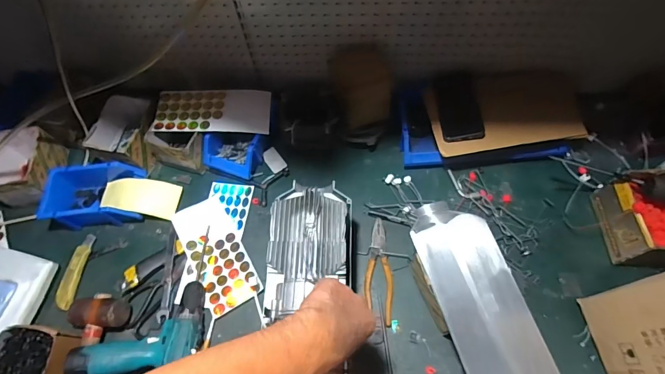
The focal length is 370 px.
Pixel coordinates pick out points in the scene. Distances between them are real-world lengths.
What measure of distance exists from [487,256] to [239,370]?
0.462 m

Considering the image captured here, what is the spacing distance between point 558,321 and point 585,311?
0.162 ft

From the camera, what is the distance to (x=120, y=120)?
0.867m

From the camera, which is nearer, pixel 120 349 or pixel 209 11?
pixel 120 349

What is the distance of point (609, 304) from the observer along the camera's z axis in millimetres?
594

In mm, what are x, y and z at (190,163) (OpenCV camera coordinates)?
(-299, -50, 783)

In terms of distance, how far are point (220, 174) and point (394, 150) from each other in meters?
0.393

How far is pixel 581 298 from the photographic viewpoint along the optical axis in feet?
2.162

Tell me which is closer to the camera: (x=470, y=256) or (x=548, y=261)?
(x=470, y=256)

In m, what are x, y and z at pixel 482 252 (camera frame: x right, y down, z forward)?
(0.246, 0.107, 0.609)

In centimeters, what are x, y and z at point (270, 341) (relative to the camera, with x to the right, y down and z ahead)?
(-5.3, 13.4, 31.9)

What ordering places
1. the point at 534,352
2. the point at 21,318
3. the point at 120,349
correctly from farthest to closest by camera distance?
1. the point at 21,318
2. the point at 120,349
3. the point at 534,352

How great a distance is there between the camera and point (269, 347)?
0.314 metres

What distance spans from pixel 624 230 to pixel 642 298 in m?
0.184

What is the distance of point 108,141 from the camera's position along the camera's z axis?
851mm

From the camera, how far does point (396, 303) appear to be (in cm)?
68.6

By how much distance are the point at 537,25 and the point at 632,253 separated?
1.508ft

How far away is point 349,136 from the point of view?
31.98 inches

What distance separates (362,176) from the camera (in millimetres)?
814

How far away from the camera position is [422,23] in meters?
0.742

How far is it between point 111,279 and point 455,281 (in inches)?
25.51

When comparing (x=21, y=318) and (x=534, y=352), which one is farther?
(x=21, y=318)

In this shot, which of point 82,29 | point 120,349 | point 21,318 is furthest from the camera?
point 82,29
